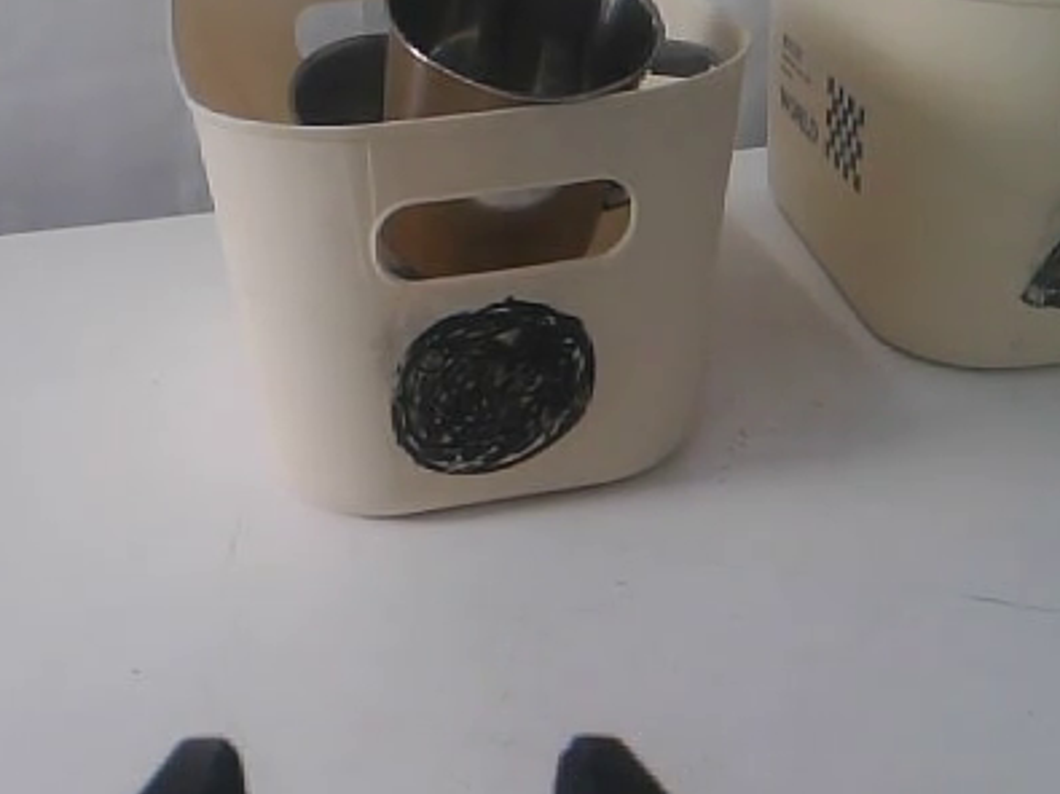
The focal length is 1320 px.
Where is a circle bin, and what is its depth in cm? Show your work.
Location: (468, 296)
Edges: (224, 249), (728, 171)
Size in pixels = sqrt((728 - 224)**2 + (249 - 171)**2) = 510 px
Real size ~ 17.1 cm
Distance from the camera = focal length * real size / size in pixels = 1320 * 17.1 / 510 = 44.3 cm
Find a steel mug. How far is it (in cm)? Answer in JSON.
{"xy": [519, 17], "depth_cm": 54.7}
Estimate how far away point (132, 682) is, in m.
0.437
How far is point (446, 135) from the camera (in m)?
0.406
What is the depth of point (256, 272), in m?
0.448
